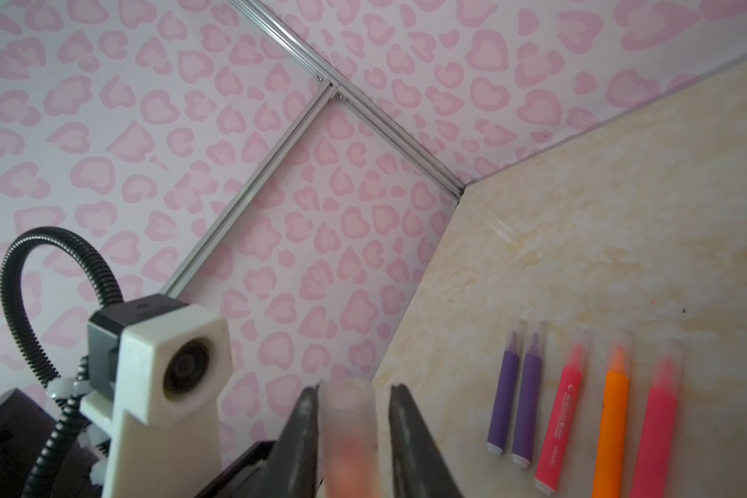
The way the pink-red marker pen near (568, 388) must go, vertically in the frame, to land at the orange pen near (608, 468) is down.
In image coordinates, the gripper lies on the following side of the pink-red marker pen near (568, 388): left.
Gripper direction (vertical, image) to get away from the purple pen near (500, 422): up.
